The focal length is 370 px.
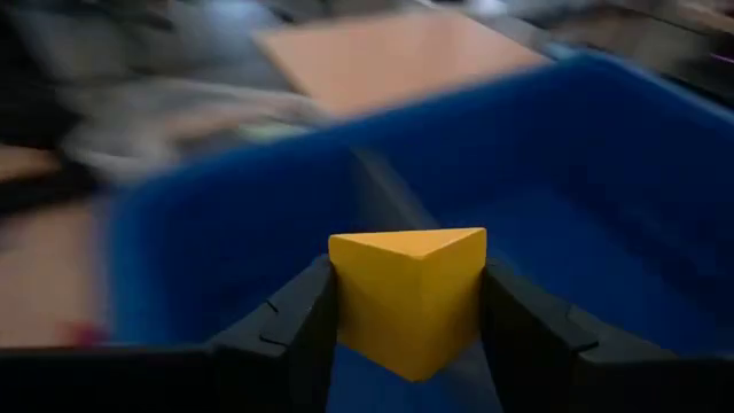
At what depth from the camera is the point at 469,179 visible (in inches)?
19.08

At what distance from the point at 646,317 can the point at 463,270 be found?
19.00 inches

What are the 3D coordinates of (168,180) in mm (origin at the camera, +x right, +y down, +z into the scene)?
(-168, -23, 309)

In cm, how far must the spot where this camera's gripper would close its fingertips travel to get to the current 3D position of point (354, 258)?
2.2

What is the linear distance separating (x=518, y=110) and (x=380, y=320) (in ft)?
1.37

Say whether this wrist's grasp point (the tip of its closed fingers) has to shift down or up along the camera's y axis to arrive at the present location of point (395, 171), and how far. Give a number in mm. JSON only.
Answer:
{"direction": "up", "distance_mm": 59}

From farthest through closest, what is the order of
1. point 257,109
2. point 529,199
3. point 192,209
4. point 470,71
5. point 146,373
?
point 470,71 → point 257,109 → point 529,199 → point 192,209 → point 146,373

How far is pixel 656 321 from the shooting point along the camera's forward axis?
441mm

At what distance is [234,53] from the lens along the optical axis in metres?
2.30

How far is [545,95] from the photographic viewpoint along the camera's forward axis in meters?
0.45

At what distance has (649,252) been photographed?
0.46 meters

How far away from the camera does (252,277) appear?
0.42 m

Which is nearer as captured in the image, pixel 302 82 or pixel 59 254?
pixel 59 254

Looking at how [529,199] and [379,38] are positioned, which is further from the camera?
[379,38]

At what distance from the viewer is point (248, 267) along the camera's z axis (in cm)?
40.8

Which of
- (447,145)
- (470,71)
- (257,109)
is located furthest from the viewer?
(470,71)

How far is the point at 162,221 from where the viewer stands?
1.041 feet

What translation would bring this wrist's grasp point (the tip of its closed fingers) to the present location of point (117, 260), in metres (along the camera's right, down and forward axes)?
(-0.180, 0.017, 0.140)

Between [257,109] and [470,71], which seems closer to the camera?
[257,109]

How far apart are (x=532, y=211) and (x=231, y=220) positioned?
0.42 metres

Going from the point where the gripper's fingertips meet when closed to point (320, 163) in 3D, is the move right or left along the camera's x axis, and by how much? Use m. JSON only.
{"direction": "left", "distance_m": 0.057}

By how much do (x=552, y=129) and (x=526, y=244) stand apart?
0.16 m

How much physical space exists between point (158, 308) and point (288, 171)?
15.7 centimetres

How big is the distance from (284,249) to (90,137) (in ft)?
1.22

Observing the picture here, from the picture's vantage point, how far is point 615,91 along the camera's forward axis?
42.9 centimetres

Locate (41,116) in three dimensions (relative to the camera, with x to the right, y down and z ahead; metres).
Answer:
(-0.419, -0.118, 0.472)

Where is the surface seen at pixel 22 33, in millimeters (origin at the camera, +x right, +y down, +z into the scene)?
(-430, -216, 459)
